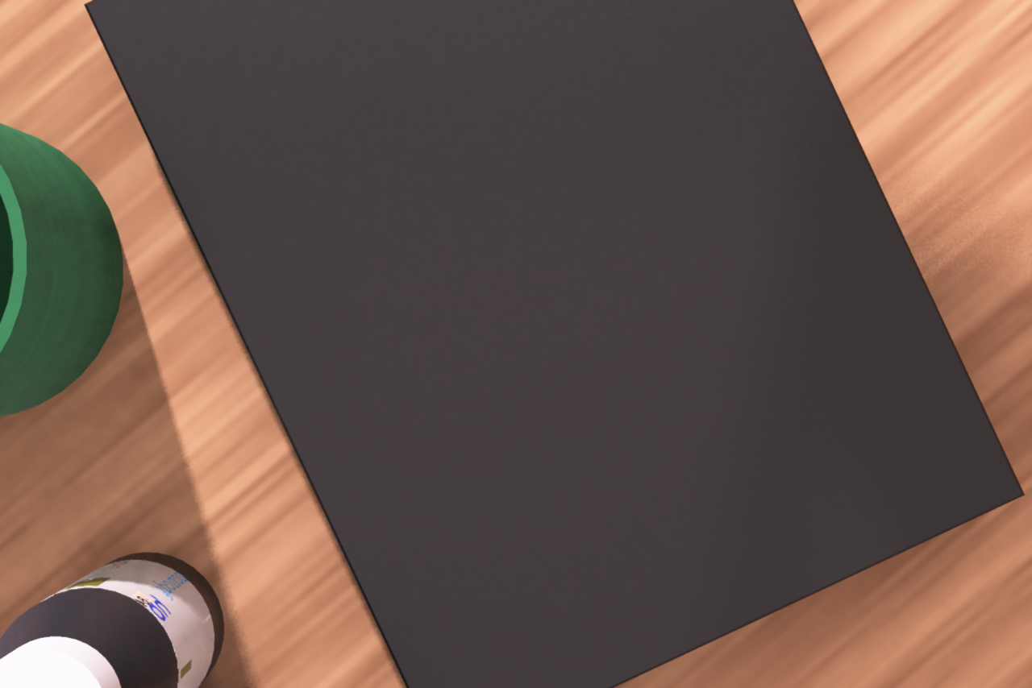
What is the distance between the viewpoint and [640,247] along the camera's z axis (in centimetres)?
41.0

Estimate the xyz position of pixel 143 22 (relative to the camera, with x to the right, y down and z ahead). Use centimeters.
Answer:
(-9.6, -8.3, 41.0)

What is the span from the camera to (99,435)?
1.450 feet

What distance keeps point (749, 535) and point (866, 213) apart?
0.09m

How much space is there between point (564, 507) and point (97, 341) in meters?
0.14

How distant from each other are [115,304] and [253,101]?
0.07 meters

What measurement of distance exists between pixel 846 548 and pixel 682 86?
4.99 inches

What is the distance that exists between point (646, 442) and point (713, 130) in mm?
83

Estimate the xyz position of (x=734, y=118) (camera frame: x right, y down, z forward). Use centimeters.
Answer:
(5.6, -5.8, 41.0)

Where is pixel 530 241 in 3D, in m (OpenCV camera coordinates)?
(0.004, -0.027, 0.410)

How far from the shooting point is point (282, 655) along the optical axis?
1.452ft

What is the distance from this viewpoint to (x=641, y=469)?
0.41 metres

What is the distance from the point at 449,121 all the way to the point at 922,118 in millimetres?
134

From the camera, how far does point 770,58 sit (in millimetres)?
410

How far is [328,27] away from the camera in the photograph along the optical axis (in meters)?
0.41

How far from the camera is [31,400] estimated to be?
0.42 metres

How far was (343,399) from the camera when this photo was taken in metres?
0.41

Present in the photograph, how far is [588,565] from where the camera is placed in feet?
1.35
